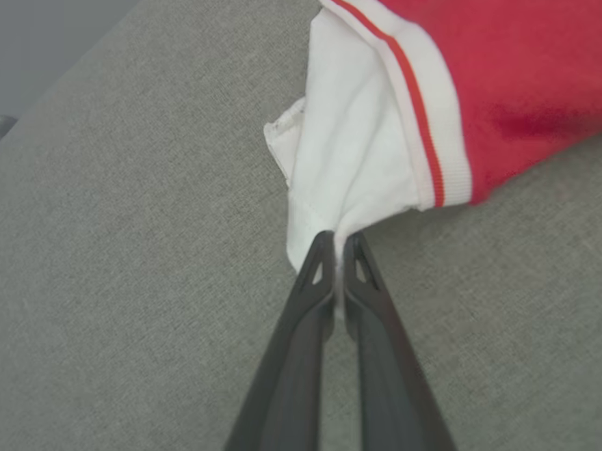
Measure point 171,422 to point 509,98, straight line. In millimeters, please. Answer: About 222 millimeters
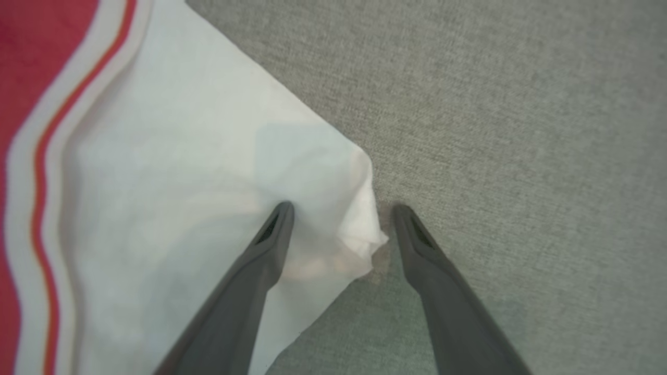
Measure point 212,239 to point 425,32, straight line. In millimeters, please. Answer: About 107 millimeters
